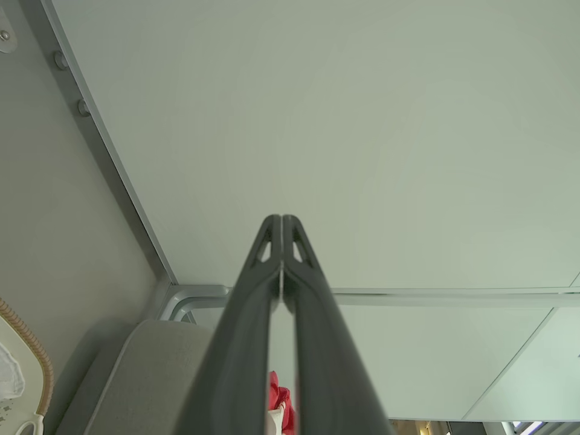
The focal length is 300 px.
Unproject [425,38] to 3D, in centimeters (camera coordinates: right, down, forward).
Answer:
(21.5, -28.6, 46.1)

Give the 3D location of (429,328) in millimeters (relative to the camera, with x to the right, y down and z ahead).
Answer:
(441, 352, 955)

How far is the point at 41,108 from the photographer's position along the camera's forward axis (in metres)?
0.51

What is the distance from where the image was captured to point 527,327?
0.90m

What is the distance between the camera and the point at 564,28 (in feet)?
1.43

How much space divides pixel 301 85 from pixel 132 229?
1.965 ft

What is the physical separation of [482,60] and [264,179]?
44.2 centimetres

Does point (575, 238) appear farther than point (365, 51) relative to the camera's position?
Yes

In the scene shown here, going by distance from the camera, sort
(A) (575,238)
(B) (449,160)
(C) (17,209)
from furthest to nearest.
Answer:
(A) (575,238) > (B) (449,160) > (C) (17,209)

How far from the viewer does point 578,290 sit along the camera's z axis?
0.80 meters

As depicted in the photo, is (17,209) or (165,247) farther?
(165,247)

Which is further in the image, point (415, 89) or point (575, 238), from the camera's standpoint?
point (575, 238)

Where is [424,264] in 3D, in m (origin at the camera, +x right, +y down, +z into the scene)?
(0.347, 0.122, 0.779)

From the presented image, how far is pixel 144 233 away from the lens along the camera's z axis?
2.777ft

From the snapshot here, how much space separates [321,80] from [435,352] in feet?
3.22

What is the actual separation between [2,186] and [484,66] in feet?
2.69

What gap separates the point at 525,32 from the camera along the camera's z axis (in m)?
0.45

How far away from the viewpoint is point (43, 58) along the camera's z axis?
513 mm

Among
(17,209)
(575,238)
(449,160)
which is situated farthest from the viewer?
(575,238)

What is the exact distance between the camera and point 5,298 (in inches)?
17.36

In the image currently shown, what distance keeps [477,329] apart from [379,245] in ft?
1.63

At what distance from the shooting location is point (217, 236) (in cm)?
75.6

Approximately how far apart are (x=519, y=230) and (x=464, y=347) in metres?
0.52
